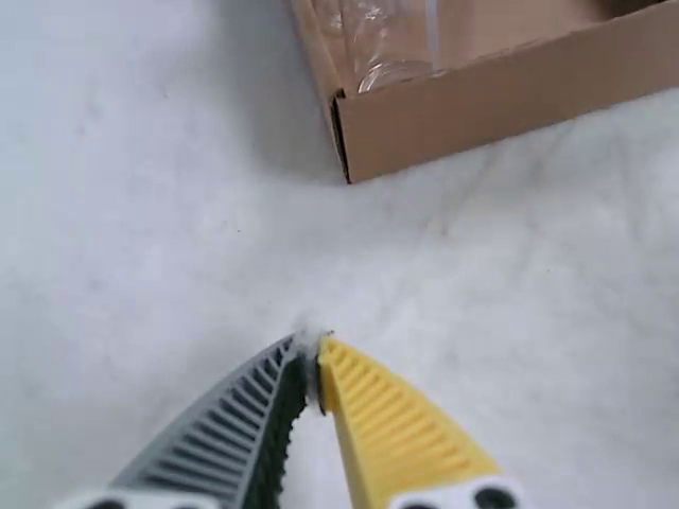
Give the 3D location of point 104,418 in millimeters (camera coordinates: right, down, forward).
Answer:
(-80, 55, 164)

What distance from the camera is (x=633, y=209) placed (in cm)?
17.2

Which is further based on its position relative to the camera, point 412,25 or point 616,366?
point 412,25

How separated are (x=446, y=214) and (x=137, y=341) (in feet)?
0.398

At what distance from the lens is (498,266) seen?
0.553ft

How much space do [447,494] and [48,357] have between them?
157 millimetres

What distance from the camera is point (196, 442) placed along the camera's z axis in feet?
0.301

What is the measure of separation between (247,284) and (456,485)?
0.114 meters

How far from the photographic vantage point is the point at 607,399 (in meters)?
0.150

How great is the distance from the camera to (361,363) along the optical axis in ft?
0.395

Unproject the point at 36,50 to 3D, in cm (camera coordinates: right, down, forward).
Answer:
(-14.8, -10.0, 23.2)

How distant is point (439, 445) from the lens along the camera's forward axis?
0.091 metres

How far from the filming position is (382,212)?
0.594 ft

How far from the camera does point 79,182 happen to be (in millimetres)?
200

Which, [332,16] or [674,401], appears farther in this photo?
[332,16]

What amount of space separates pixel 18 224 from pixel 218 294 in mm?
93

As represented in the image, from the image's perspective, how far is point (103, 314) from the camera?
0.582ft

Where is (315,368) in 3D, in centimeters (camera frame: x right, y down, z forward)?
(-0.7, 3.1, 13.0)

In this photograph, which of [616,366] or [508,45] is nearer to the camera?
[616,366]

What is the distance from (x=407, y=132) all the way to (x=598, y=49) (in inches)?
2.54

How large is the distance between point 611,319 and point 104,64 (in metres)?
0.237
